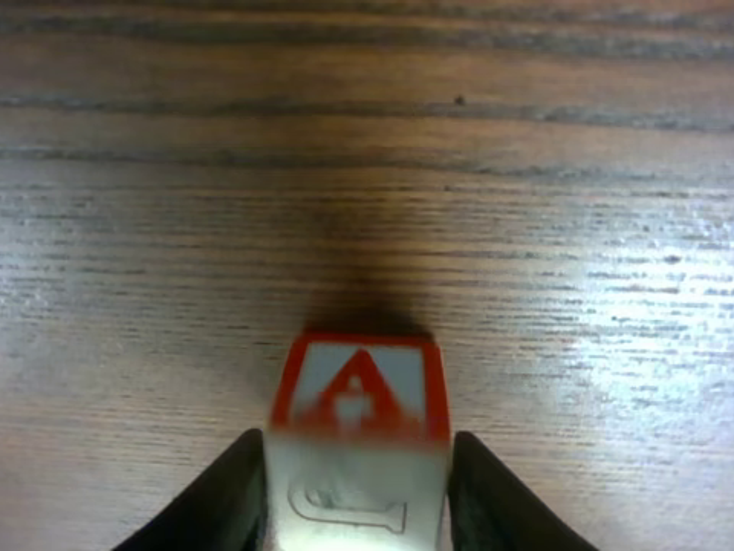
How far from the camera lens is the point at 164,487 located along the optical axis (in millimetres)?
134

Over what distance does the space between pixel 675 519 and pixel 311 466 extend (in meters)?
0.101

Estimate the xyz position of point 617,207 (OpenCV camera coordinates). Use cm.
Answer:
(4.3, -1.2, 8.5)

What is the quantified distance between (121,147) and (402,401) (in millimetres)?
66

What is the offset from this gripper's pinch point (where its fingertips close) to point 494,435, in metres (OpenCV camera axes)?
(0.032, 0.002, 0.020)

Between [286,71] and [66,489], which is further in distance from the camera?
[66,489]

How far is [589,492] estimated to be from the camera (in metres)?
0.122

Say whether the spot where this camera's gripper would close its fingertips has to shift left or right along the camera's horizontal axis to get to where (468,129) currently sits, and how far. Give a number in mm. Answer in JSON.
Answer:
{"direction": "right", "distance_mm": 19}

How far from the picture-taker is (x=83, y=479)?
0.136m

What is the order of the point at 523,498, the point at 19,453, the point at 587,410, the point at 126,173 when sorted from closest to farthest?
the point at 523,498 → the point at 126,173 → the point at 587,410 → the point at 19,453

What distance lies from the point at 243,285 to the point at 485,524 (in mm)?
60

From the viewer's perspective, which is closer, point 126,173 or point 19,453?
point 126,173

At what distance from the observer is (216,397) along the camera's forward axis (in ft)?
0.377

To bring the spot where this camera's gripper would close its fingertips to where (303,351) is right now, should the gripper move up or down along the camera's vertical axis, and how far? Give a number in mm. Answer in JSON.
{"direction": "up", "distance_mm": 20}

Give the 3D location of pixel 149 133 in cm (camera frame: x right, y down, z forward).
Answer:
(-3.7, -2.4, 8.4)

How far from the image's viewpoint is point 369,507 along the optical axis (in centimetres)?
8.4

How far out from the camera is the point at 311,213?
9.0cm

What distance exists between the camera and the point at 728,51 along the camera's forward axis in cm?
7.2

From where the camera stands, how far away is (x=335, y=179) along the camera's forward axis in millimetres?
86

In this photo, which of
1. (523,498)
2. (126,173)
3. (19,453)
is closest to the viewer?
(523,498)

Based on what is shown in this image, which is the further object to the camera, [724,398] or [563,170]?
[724,398]

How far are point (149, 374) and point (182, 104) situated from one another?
0.063 m

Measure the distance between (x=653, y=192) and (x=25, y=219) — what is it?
0.115 m

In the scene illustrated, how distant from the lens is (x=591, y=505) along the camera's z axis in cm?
12.5

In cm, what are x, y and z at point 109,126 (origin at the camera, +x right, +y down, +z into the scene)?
(-4.4, -2.6, 8.4)

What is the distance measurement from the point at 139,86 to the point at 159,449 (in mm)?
90

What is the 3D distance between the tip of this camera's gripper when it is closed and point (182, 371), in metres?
0.045
